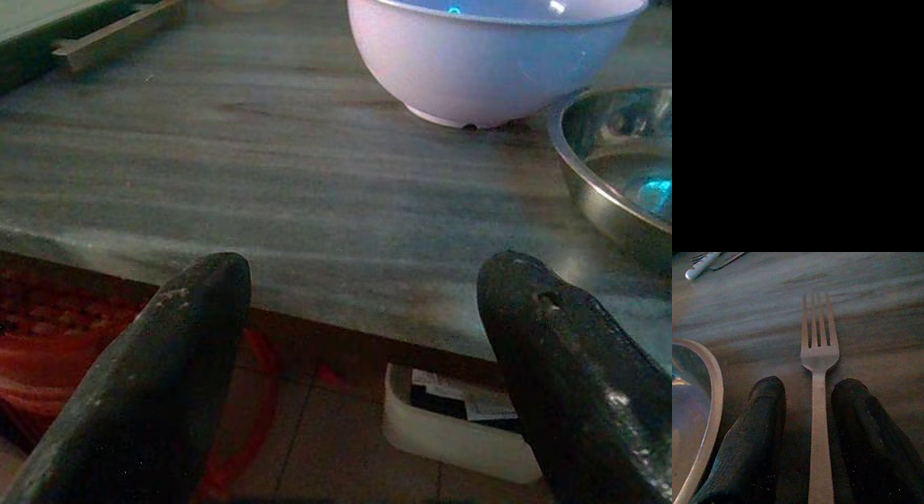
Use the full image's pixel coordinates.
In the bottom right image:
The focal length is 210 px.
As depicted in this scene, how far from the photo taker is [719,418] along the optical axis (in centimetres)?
8.1

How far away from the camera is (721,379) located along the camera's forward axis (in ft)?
0.296

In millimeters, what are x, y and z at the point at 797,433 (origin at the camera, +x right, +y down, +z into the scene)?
(0, 26, 98)

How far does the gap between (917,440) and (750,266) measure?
257 mm

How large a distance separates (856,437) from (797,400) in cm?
4.7

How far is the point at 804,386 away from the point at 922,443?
0.193ft

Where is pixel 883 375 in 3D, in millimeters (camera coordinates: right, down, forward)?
(44, -1, 110)

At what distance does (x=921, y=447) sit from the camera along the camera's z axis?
0.280 ft

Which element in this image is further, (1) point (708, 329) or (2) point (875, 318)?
(1) point (708, 329)

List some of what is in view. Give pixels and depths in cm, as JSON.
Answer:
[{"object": "metal fork", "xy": [817, 351], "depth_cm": 13.4}]

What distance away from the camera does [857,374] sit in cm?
11.4

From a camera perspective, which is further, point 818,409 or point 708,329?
point 708,329

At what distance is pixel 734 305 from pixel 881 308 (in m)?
0.133

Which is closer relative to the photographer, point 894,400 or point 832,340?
point 894,400

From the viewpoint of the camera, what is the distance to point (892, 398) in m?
0.101

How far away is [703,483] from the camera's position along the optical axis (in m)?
0.070

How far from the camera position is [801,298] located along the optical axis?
0.175 m

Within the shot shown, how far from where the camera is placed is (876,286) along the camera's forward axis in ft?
0.527
